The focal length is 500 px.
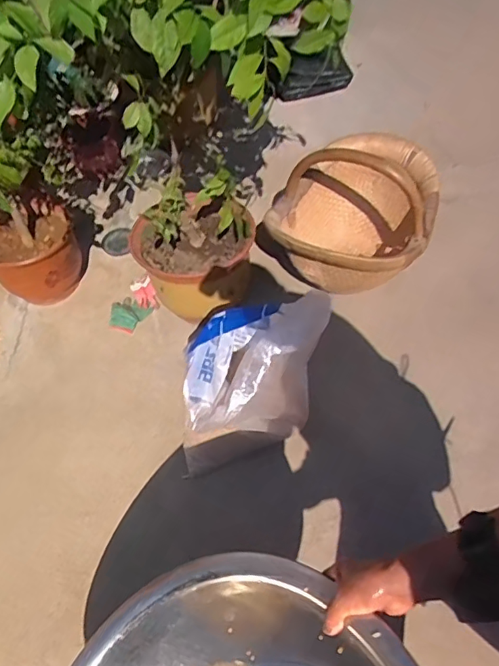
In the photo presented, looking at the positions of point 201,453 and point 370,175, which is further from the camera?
point 370,175

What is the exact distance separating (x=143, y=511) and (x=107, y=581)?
187mm

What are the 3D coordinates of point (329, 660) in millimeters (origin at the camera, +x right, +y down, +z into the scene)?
(104, 422, 594)

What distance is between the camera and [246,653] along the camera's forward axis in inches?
27.42

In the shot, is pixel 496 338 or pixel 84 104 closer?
pixel 496 338

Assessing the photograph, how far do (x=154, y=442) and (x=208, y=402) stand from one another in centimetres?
43.3

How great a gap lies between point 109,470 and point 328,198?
1188 millimetres

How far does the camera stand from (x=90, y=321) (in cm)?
175.3

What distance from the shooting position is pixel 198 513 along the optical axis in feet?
4.096

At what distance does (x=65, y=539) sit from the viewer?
4.059 ft

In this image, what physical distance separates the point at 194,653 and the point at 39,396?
3.447 feet

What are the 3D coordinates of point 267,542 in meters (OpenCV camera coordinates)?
(0.045, 0.540, 1.227)

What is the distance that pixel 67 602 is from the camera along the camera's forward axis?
113.9 centimetres

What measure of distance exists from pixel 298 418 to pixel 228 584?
59.8 cm

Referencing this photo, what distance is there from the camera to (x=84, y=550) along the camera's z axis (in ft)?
3.985

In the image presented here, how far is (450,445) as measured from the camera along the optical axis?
4.310 feet

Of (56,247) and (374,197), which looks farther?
(374,197)

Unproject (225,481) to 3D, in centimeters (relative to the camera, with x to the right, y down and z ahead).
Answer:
(-6.3, 39.6, 128.8)

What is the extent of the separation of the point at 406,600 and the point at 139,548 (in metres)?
0.884

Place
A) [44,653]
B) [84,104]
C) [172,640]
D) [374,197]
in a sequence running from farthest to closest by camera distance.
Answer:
[84,104]
[374,197]
[44,653]
[172,640]

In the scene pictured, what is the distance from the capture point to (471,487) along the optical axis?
1241mm

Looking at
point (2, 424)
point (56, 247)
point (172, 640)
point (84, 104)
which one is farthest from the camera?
point (84, 104)

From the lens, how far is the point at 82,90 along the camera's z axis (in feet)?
7.154
